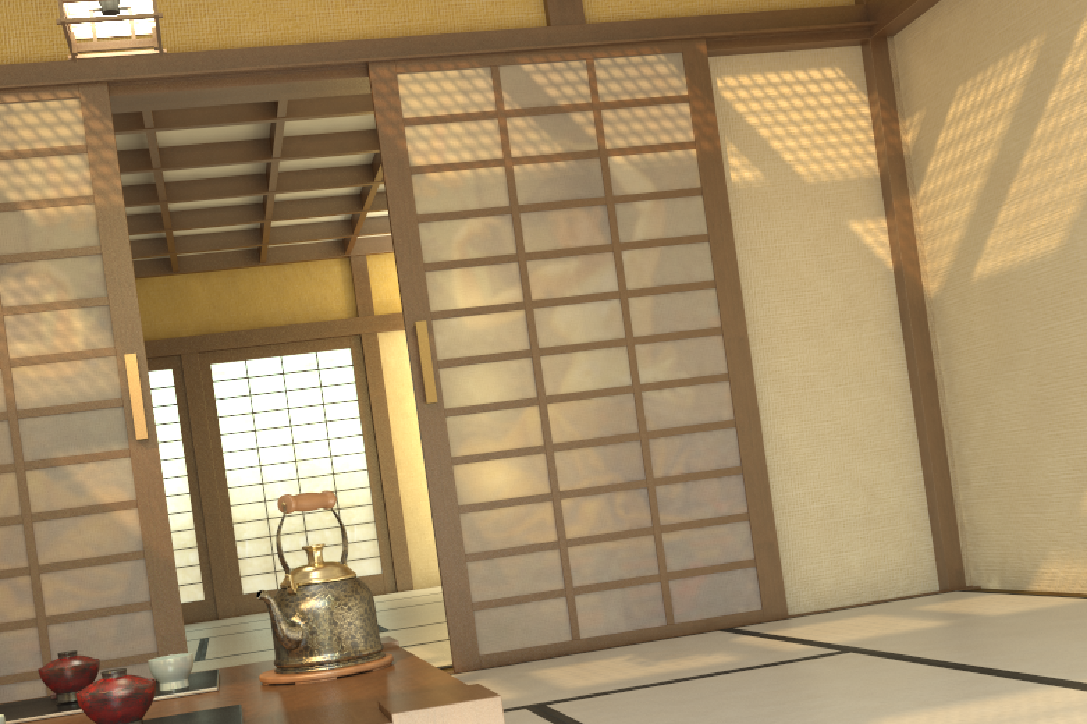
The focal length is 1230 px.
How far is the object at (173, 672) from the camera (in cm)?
204.9
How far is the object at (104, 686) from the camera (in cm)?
219.1
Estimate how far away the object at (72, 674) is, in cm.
206.8
